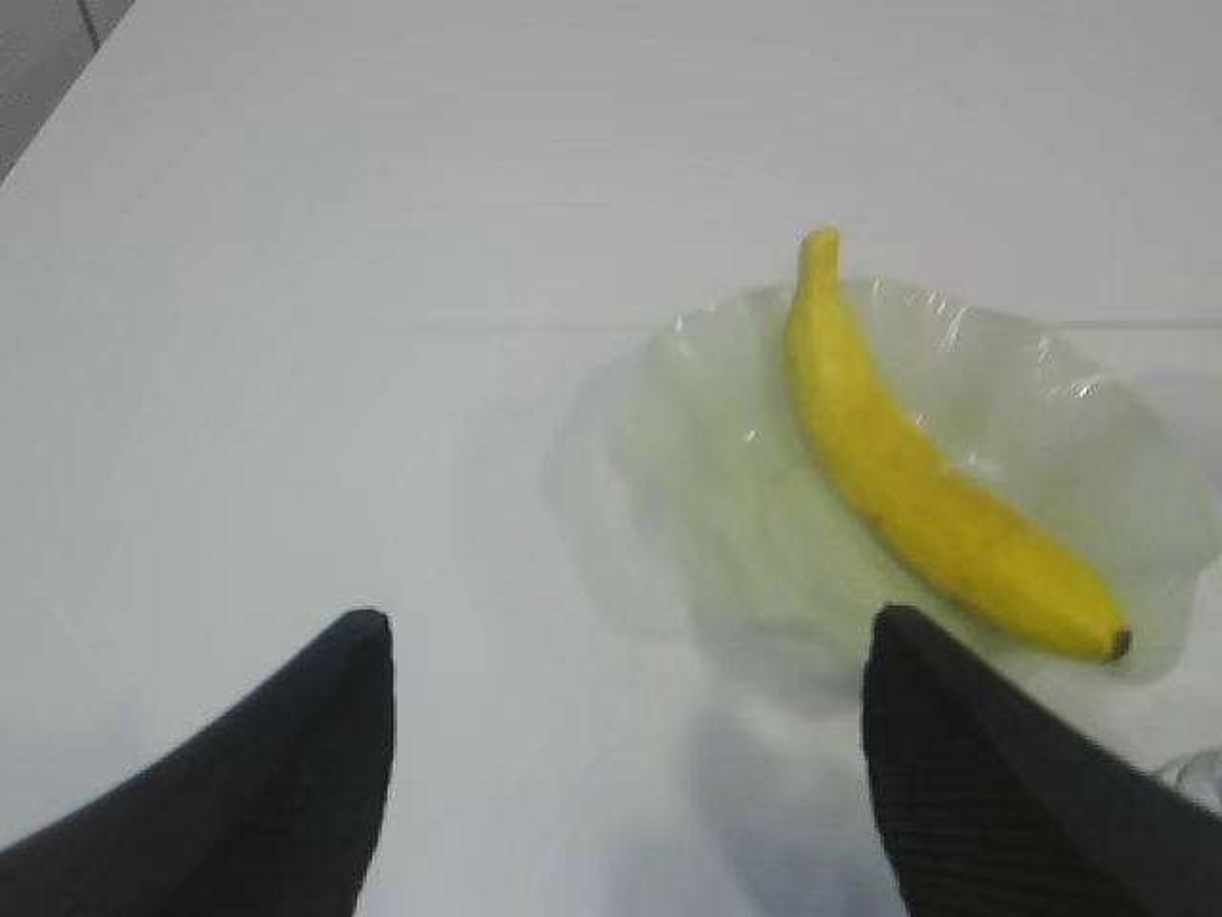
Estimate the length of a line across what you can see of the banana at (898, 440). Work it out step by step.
True span ≈ 18.2 cm
Opposite edges: (792, 302), (1061, 654)
Apparent span = √((1061 − 792)² + (654 − 302)²) = 443 px
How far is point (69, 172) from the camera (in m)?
0.553
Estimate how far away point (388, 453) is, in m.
0.412
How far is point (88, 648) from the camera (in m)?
0.336
